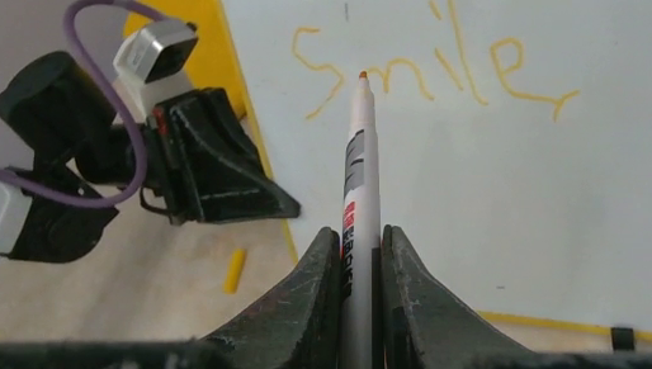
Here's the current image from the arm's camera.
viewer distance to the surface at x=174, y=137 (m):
0.426
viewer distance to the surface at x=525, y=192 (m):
0.322
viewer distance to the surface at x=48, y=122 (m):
0.435
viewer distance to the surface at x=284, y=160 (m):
0.417
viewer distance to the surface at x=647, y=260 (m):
0.299
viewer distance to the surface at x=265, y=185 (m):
0.430
